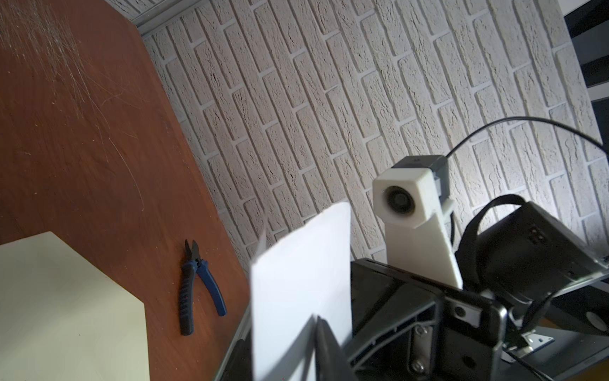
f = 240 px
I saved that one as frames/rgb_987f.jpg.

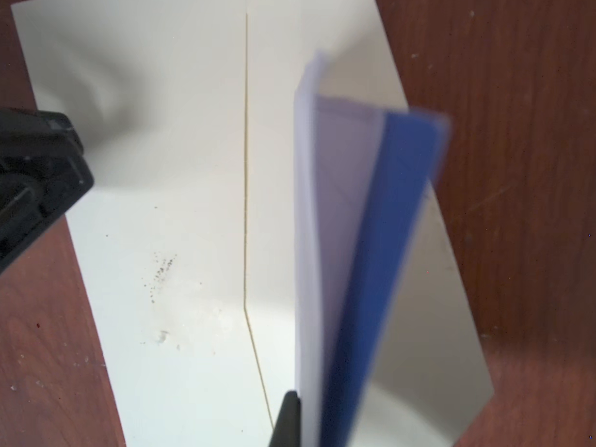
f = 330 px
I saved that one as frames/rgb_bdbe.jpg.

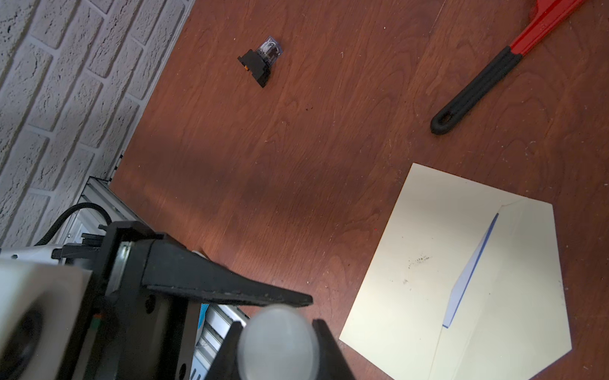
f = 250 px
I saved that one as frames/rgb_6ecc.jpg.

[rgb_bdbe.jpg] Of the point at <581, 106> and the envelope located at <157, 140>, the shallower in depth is the point at <581, 106>.
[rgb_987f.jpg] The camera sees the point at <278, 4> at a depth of 619 mm.
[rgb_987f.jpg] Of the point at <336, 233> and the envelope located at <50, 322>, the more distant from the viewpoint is the envelope located at <50, 322>.
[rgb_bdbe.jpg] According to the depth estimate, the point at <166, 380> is 156 mm from the camera.
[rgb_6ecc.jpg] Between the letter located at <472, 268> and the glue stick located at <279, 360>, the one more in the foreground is the glue stick.
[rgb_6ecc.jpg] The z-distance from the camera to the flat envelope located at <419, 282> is 296 mm.
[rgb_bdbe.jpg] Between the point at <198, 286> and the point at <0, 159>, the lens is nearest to the point at <0, 159>.
